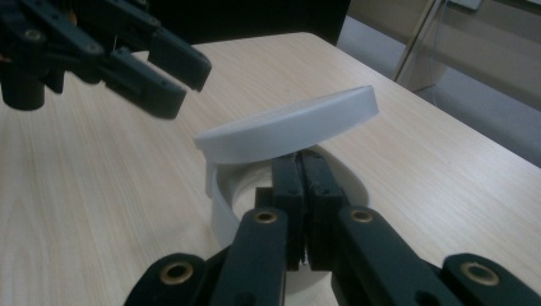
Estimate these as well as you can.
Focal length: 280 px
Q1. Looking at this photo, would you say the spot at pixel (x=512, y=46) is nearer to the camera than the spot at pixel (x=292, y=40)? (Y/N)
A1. N

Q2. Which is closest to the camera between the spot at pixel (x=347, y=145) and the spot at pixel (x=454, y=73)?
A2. spot at pixel (x=347, y=145)

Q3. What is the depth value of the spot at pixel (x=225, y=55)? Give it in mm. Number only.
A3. 473

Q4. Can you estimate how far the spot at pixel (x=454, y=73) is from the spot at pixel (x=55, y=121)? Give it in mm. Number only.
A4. 2410

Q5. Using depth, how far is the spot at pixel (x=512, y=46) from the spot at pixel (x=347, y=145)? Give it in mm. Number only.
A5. 1461

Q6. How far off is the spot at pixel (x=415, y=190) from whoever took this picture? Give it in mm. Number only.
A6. 303

